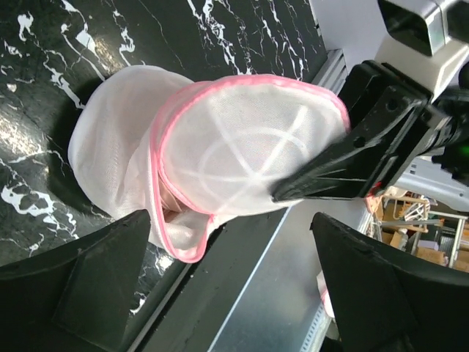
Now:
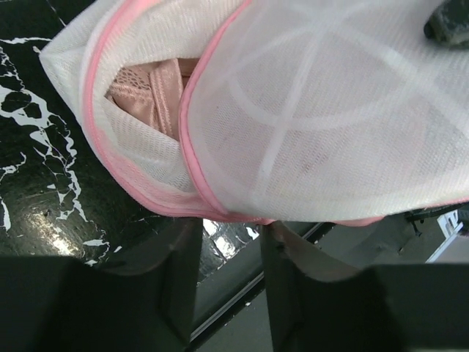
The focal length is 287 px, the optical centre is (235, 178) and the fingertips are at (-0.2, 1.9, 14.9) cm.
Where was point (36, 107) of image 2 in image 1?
[43, 200]
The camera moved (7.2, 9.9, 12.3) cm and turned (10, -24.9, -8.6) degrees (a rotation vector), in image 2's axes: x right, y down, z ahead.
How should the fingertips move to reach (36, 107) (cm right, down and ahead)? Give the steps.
In image 1: (43, 200)
Lens distortion: small
Corrected for the turn = (43, 200) rotated by (-10, 24.9, 8.6) degrees = (184, 228)
Parallax in x = 184 − 36 = 148 px
Pixels from centre = 184 − 235 = -51 px
Depth = (focal length × move right − pixels from centre × move ahead) ÷ parallax = (287 × 7.2 − (-51) × 12.3) ÷ 148 = (2066.4 − (-627.3)) ÷ 148 = 2693.7 ÷ 148 = 18.2 cm
Right of the camera ≈ -12.8 cm
Down from the camera ≈ -4.6 cm
Offset = (right, down, depth) − fingertips = (-12.8, -4.6, 18.2) − (-0.2, 1.9, 14.9) = (-12.6, -6.5, 3.3) cm
Is that point where the fingertips would close? no
